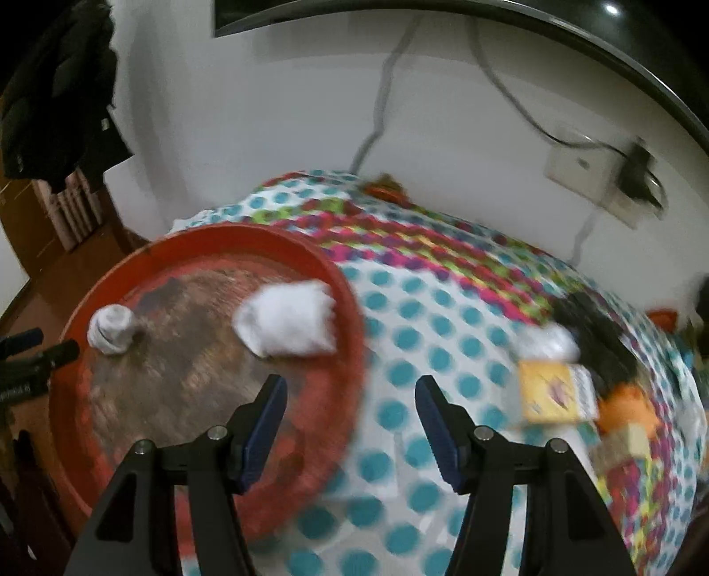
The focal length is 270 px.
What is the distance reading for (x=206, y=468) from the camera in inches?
2.22

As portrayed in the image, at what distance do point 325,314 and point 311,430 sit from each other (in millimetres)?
84

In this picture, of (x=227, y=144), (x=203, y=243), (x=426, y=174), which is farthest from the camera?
(x=227, y=144)

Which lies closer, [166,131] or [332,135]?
[332,135]

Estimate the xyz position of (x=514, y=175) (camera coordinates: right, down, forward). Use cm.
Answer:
(22.6, -18.0, 29.3)

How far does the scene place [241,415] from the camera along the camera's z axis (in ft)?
0.273

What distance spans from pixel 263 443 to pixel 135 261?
0.306m

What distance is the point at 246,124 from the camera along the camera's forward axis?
0.442m

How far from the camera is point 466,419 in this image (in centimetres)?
8.2

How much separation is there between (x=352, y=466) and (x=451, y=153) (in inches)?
15.29

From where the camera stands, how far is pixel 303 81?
0.334 meters

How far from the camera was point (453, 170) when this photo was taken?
339 millimetres

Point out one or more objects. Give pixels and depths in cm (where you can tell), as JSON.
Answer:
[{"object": "socket", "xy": [590, 173]}, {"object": "yellow box", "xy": [554, 392], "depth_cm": 16.2}, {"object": "worn round red tray", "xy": [222, 235], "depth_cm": 28.8}]

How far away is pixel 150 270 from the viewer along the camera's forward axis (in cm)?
27.1

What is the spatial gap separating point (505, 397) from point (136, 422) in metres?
0.315

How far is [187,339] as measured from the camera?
0.733 feet

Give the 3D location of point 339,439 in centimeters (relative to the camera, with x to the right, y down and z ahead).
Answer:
(-0.6, 7.5, 13.9)

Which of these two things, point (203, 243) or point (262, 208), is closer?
point (203, 243)
